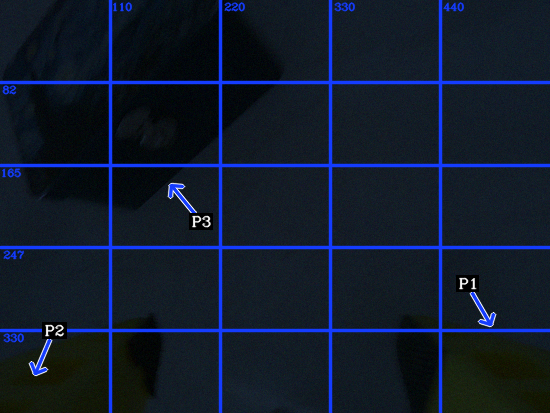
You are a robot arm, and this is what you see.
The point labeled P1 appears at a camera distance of 6 inches.
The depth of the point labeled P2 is 3 inches.
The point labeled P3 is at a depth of 10 inches.
